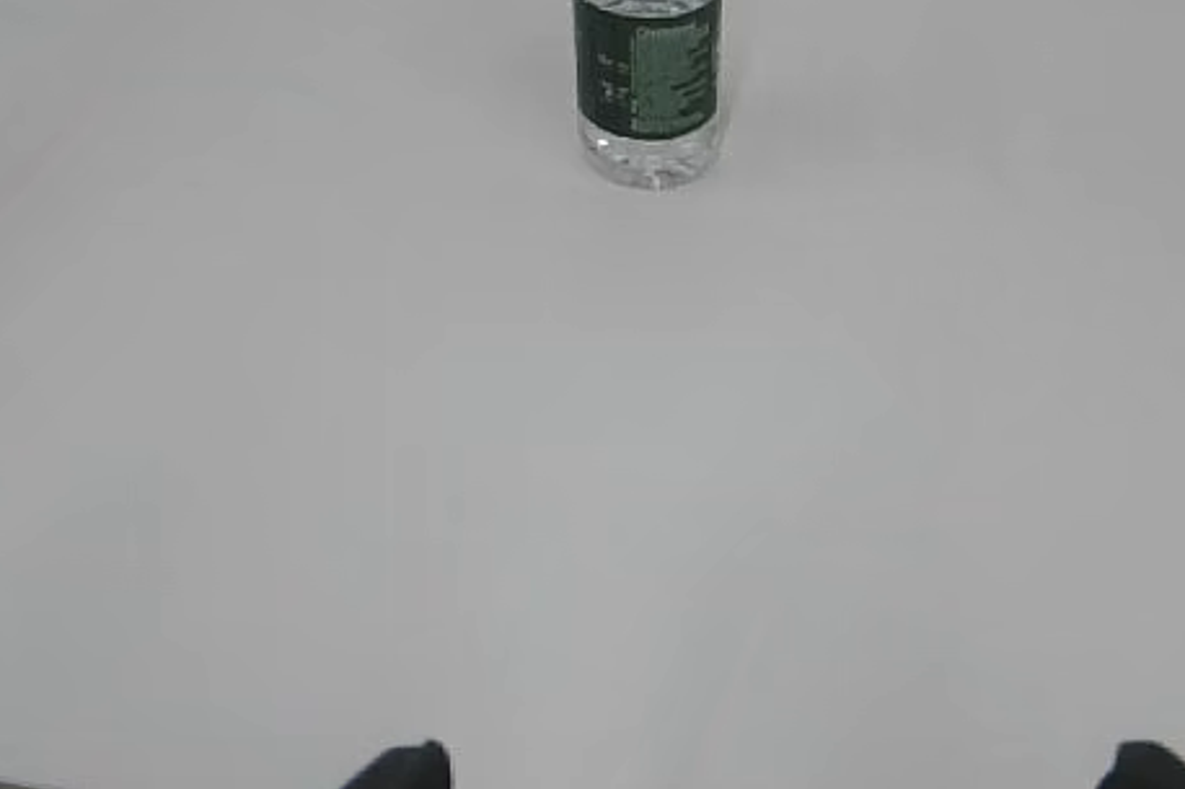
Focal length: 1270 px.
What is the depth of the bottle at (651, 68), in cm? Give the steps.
Real size ≈ 5.5 cm
Endpoints: (578, 68), (717, 68)
Size in the image = 717 − 578 = 139 px
Distance = focal length × real size ÷ size in the image = 1270 × 5.5 ÷ 139 = 50.3 cm
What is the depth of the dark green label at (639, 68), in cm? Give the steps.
Real size ≈ 5.4 cm
Endpoints: (578, 68), (715, 68)
Size in the image = 715 − 578 = 137 px
Distance = focal length × real size ÷ size in the image = 1270 × 5.4 ÷ 137 = 50.1 cm
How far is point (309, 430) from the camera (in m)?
0.440
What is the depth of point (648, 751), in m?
0.372
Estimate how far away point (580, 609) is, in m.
0.402
